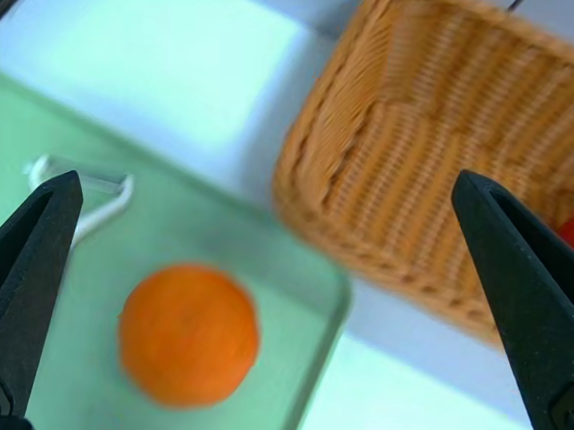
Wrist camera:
[request] How wide does the hand have to open to take the orange near (188, 335)? In cm, please. Format: JSON
[reply] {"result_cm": 6.8}
[request] The orange near (188, 335) is how far from the camera? In cm, please. Format: JSON
[reply] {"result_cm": 22.1}
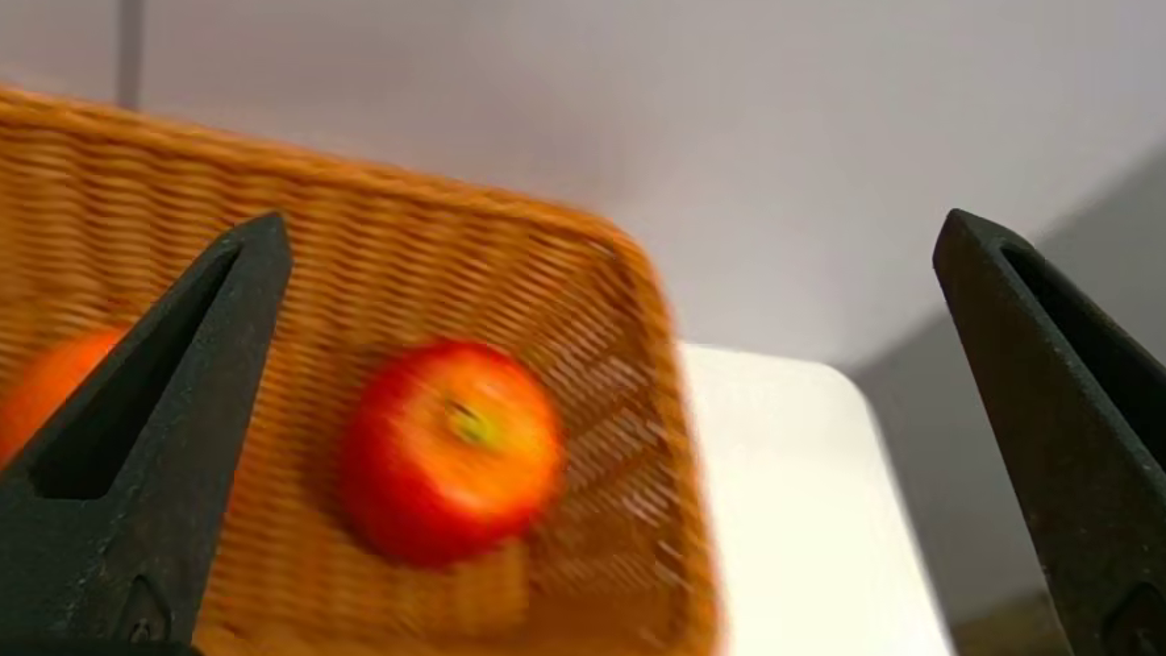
[request] How wide does the hand have to open to take the apple near (450, 449)? In cm, please. Format: JSON
[reply] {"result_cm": 7.7}
[request] The apple near (450, 449) is how far from the camera? In cm, please. Format: JSON
[reply] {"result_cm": 28.1}
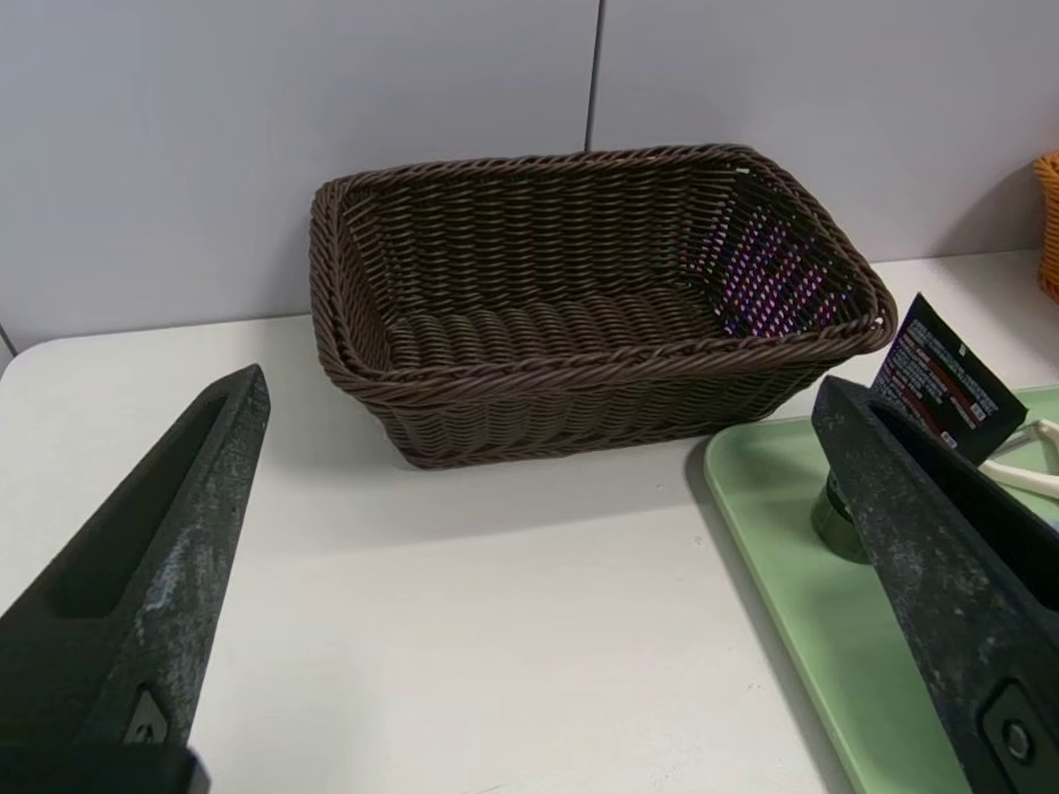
[request] The dark basket near (587, 298) is how far from the camera? In cm, please. Format: JSON
[reply] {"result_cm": 52.4}
